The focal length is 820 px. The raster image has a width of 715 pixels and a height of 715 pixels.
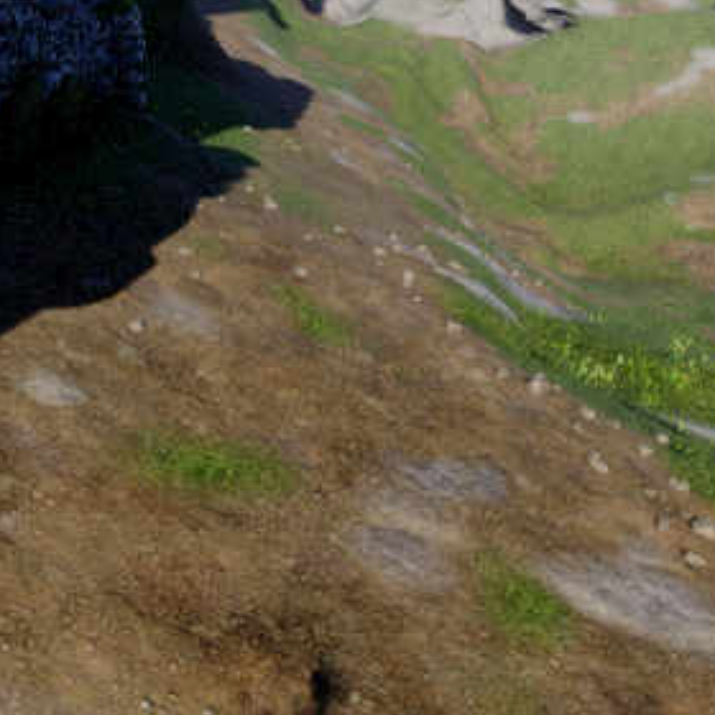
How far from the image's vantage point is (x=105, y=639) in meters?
5.49

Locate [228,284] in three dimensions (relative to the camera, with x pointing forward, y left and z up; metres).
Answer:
(11.40, 1.85, 1.02)

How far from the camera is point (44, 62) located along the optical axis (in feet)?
44.0

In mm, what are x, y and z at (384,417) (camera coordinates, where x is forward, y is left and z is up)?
(9866, -290, -727)

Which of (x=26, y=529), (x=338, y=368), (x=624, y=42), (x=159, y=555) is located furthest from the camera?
(x=624, y=42)

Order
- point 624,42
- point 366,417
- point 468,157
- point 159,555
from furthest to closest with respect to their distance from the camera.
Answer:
point 624,42
point 468,157
point 366,417
point 159,555

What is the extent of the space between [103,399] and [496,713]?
14.8 feet

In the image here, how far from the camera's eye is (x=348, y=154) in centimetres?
3132

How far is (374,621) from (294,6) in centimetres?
7330

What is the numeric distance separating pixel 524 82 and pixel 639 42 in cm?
1174

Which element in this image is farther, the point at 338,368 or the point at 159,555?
the point at 338,368

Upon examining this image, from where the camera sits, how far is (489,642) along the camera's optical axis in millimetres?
7149

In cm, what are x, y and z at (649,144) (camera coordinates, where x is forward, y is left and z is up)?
(6692, -2293, 1688)

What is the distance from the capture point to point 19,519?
19.8ft

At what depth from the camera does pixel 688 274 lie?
175 ft

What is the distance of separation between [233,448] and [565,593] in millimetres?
3575

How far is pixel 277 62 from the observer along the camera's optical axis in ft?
148

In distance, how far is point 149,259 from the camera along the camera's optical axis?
433 inches

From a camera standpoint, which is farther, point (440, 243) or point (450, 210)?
point (450, 210)

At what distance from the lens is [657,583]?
897 cm

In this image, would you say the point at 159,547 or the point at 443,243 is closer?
the point at 159,547

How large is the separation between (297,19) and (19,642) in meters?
70.1

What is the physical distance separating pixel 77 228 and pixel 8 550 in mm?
6205
